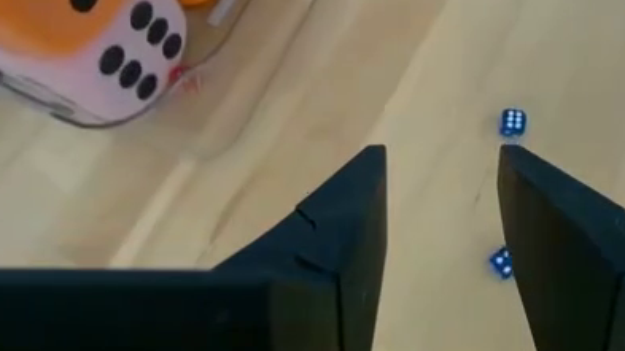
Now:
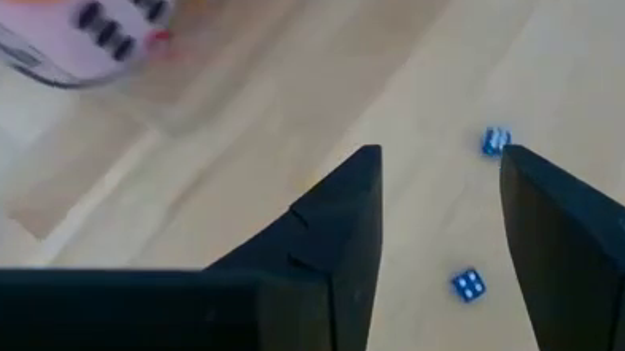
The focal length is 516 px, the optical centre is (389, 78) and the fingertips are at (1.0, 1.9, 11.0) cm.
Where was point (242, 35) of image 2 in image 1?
[255, 57]
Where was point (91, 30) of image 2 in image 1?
[117, 74]
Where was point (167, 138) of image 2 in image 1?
[200, 164]
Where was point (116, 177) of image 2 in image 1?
[159, 206]
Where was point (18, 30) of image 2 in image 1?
[49, 84]
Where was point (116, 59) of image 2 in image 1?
[142, 97]
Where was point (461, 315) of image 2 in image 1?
[500, 290]
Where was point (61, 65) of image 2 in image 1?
[92, 110]
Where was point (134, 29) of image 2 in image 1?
[155, 67]
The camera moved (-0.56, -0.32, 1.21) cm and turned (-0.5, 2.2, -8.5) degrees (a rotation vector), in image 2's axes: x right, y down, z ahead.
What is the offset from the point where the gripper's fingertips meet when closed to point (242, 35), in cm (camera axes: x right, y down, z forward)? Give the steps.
Match in image 1: (255, 57)
Lens distortion: small
Corrected for the turn = (255, 57) rotated by (0.5, -2.2, 8.5) degrees = (239, 31)
Disparity in y = 31 - 35 = -4 px, too small to triangulate
Estimated depth ≈ 32.8 cm
Right of the camera = (x - centre x) × depth / focal length = (242 - 389) × 32.8 / 516 = -9.3 cm
Down from the camera = (y - centre y) × depth / focal length = (35 - 78) × 32.8 / 516 = -2.7 cm
From the fingertips = (right, down, depth) - fingertips = (-9.3, -2.7, 32.8) - (1.0, 1.9, 11.0) = (-10.3, -4.6, 21.8) cm
Between the fingers? no
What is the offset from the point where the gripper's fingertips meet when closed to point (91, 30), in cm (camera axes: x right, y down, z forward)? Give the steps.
Match in image 1: (117, 74)
Lens distortion: small
Corrected for the turn = (117, 74) rotated by (0.5, -2.2, 8.5) degrees = (95, 27)
Disparity in x = 95 - 91 = 4 px, too small to triangulate
Estimated depth ≈ 25.2 cm
Right of the camera ≈ -14.7 cm
Down from the camera ≈ -2.3 cm
From the fingertips = (right, down, depth) - fingertips = (-14.7, -2.3, 25.2) - (1.0, 1.9, 11.0) = (-15.7, -4.2, 14.2) cm
Between the fingers? no
